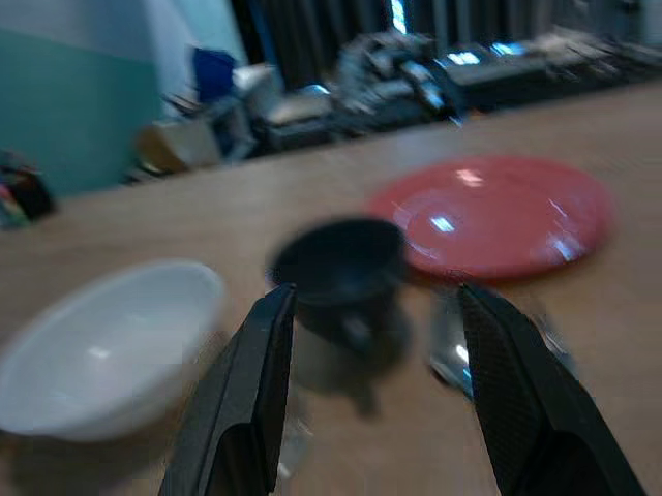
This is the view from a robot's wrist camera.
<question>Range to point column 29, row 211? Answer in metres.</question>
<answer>Somewhere near 0.700 metres.</answer>
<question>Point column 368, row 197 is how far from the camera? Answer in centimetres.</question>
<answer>That's 45.7 centimetres.</answer>
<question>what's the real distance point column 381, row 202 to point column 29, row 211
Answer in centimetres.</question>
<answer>Close to 61.9 centimetres.</answer>
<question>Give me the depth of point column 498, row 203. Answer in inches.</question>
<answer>Its depth is about 14.6 inches.</answer>
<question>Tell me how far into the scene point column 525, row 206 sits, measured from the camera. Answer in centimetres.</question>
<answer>About 35.5 centimetres.</answer>
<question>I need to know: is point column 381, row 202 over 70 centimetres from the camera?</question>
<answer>no</answer>
